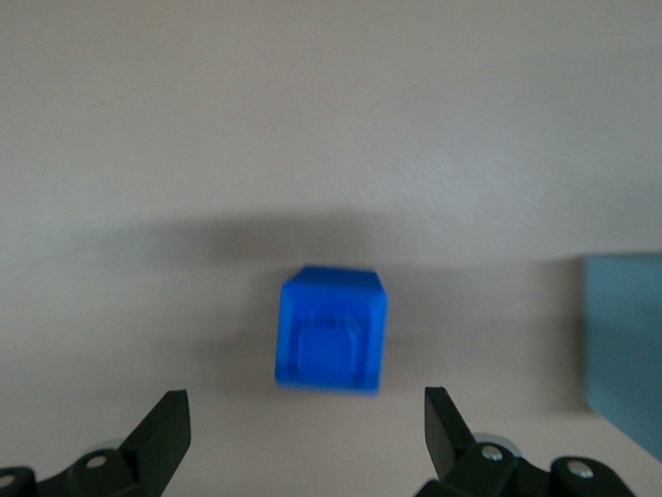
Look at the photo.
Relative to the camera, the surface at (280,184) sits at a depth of 23.5 cm.
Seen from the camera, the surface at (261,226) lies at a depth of 23.7 cm.
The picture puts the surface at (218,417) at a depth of 24.5 cm.
